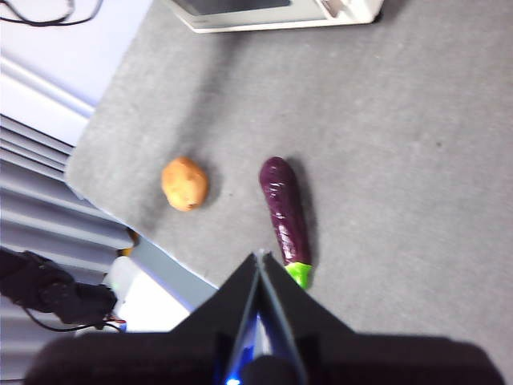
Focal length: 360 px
Tell me the width of the potato at (185, 183) in the real world.
a) 295 mm
b) 138 mm
c) 30 mm
d) 64 mm

d

how far away is the table at (401, 120) from the camera in this shot
a) 408 mm
b) 708 mm

a

depth from camera for the potato at (185, 183)
a) 510 mm
b) 292 mm

a

